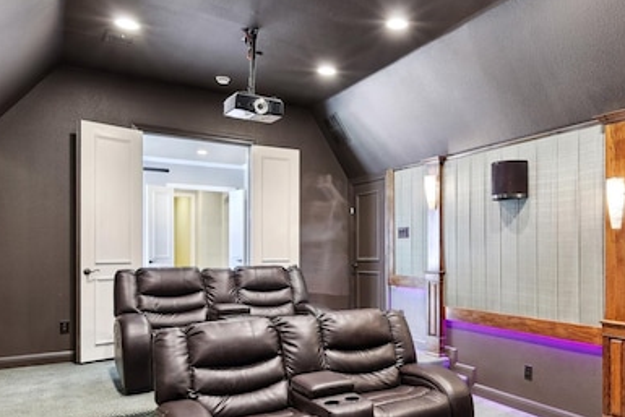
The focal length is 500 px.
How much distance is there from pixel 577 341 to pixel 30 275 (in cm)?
480

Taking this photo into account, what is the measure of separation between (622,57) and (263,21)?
249 centimetres

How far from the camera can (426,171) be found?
202 inches

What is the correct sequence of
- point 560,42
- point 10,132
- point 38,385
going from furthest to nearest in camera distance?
1. point 10,132
2. point 38,385
3. point 560,42

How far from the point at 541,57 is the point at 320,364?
8.41 feet

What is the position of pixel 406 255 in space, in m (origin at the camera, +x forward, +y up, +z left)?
(5.52, -0.53, -1.07)

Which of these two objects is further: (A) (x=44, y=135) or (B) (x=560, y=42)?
(A) (x=44, y=135)

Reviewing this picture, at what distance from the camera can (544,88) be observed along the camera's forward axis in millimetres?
3536

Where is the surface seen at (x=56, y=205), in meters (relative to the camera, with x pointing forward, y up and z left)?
(5.20, 0.00, 2.35)

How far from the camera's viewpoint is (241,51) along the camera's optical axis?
4.57 m

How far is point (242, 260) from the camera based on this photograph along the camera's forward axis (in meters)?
6.60

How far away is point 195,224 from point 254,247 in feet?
14.3

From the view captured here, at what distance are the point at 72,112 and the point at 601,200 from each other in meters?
4.80

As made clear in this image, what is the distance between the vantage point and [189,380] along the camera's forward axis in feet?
9.12

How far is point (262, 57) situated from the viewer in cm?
472

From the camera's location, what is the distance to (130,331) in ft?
12.4

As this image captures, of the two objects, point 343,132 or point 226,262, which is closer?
point 343,132

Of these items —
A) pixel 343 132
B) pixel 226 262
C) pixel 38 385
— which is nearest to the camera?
pixel 38 385

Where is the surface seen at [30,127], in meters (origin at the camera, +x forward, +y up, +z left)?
(5.16, 0.71, 2.52)

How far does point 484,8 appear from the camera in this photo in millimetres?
3394

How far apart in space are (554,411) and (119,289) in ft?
11.8

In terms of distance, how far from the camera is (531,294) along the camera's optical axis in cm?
382
